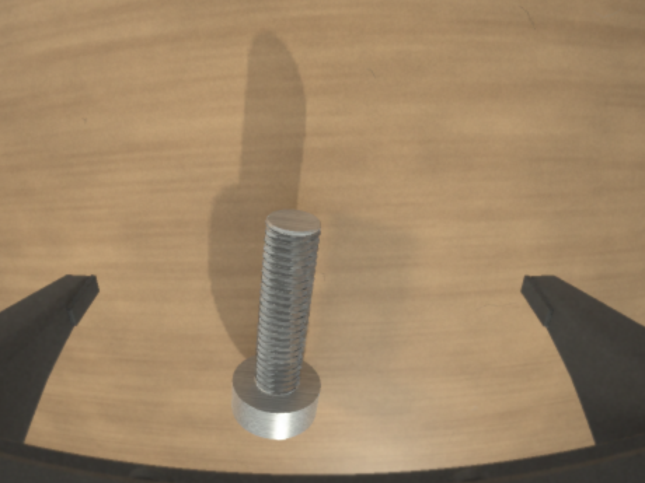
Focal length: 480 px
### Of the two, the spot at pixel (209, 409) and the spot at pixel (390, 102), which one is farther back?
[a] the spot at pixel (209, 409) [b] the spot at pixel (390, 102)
a

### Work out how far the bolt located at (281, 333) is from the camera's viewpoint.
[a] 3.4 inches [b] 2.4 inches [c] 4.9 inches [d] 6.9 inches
d

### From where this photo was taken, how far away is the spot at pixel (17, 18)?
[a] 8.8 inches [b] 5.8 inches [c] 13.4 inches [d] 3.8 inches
b

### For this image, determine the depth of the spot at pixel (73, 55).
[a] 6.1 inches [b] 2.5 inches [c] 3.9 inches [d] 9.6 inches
a

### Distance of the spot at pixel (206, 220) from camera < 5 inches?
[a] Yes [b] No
b

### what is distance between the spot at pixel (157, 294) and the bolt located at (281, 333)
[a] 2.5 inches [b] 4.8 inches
a

